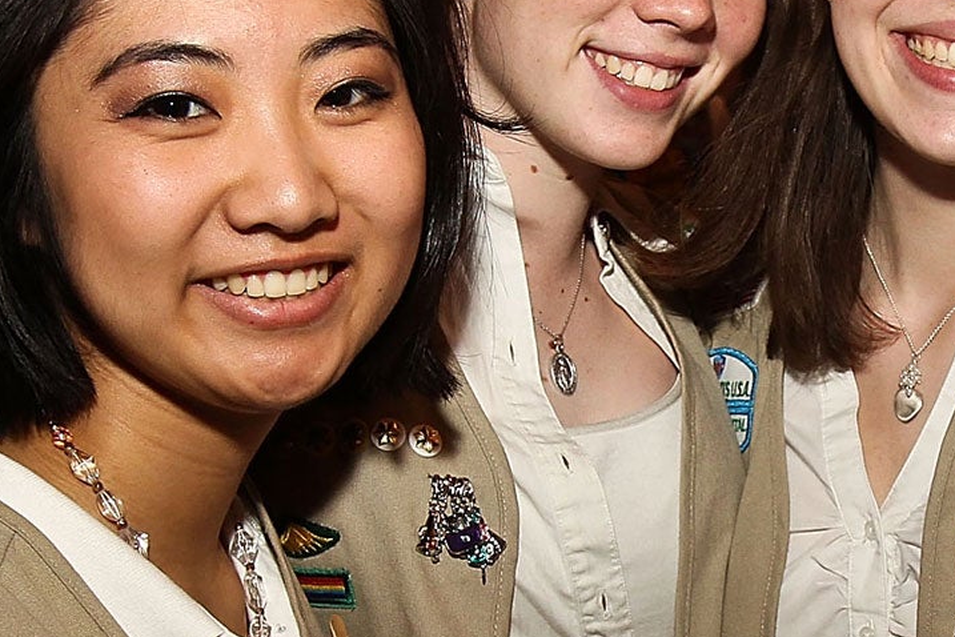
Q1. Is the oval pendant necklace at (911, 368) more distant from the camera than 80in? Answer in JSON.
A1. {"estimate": false}

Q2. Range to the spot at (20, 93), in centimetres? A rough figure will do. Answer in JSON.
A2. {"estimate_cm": 83}

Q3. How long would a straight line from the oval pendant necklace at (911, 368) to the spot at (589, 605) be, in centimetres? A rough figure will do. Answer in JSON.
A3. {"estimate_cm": 18}

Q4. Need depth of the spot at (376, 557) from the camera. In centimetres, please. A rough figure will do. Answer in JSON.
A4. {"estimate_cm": 104}

